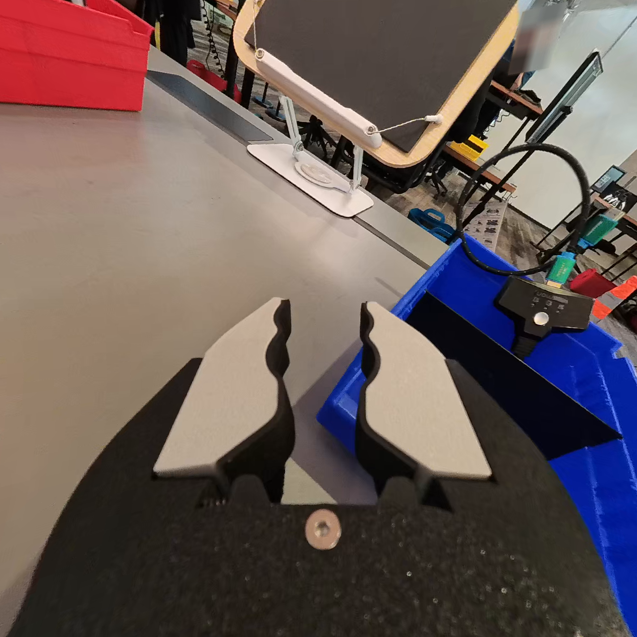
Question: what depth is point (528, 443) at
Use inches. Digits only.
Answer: 2.6

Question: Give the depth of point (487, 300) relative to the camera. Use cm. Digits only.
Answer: 36.7

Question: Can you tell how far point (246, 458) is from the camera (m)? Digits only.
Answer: 0.064

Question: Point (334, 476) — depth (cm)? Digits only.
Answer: 19.7

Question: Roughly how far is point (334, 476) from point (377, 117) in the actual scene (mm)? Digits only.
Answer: 434

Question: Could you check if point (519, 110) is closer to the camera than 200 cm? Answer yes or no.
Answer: No.

